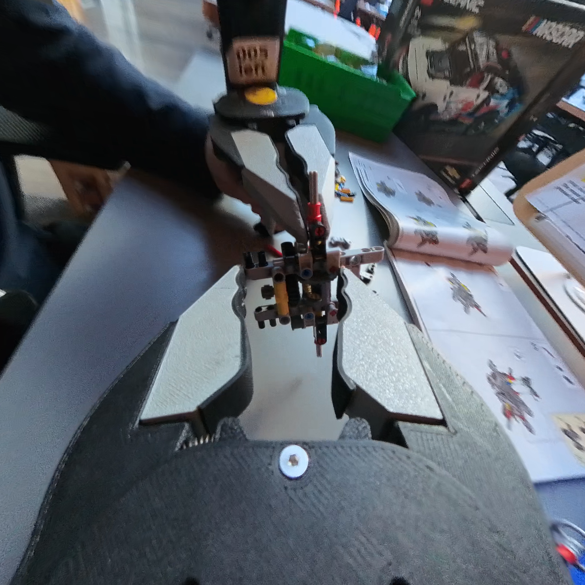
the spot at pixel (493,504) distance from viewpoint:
0.047 metres.
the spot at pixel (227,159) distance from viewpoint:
0.167 metres.
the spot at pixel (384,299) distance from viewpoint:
0.280 metres.
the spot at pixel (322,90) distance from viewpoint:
0.496 metres.
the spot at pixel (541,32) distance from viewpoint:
0.383 metres.
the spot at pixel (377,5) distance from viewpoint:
3.877 metres.
